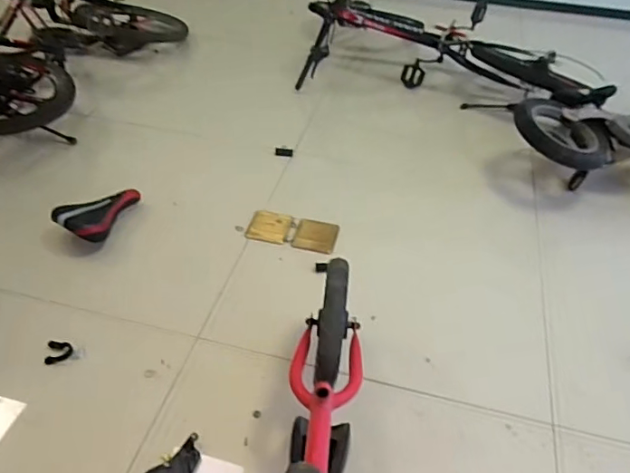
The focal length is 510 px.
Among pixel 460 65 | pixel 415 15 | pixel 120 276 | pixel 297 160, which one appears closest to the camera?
pixel 120 276

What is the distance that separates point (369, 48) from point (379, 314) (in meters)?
1.65

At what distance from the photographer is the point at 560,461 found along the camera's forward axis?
1005mm

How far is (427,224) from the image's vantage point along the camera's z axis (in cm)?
148.3

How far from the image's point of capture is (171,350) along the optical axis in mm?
1174

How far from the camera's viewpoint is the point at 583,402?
1093 millimetres

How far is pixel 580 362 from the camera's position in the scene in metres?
1.17

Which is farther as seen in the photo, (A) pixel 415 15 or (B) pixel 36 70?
(A) pixel 415 15

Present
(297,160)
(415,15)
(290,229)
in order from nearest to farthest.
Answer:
1. (290,229)
2. (297,160)
3. (415,15)

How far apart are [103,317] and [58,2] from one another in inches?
66.30

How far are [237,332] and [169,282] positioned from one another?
25.2cm

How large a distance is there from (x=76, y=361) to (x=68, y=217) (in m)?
0.41

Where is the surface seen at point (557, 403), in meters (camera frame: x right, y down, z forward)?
(0.515, 0.355, 1.090)

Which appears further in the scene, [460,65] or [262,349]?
[460,65]

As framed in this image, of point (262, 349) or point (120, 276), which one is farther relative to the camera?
point (120, 276)

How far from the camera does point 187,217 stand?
4.919 ft

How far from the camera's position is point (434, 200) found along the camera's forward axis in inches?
61.52

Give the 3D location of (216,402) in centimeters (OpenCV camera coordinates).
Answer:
(-20.5, 34.7, 107.0)

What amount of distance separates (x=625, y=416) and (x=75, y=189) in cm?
178.9

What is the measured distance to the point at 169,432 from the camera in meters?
1.02

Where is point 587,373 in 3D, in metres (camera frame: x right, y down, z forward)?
(0.612, 0.308, 1.150)

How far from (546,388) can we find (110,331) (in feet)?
3.24

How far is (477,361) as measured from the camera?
115.7 centimetres
